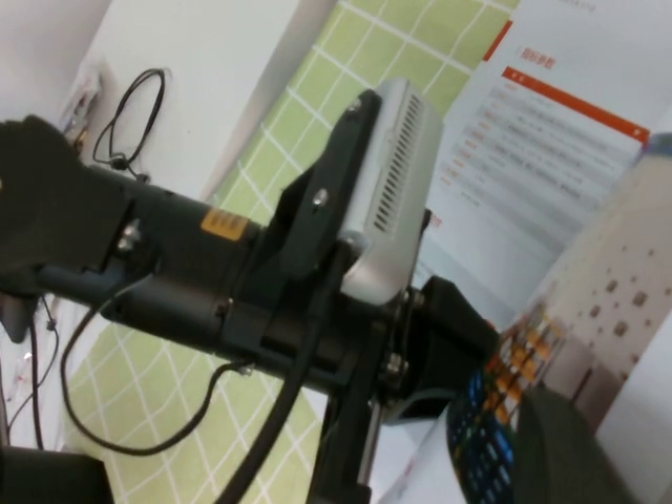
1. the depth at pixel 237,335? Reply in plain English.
The camera is separated from pixel 237,335 by 228 millimeters.
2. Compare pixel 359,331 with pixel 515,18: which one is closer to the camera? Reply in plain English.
Checking pixel 359,331 against pixel 515,18, the one with less depth is pixel 359,331.
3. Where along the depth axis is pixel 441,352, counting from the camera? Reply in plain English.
Pixel 441,352 is at a depth of 242 millimeters.
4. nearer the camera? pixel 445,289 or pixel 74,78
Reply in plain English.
Pixel 445,289 and pixel 74,78 differ in depth, and the closer of them is pixel 445,289.
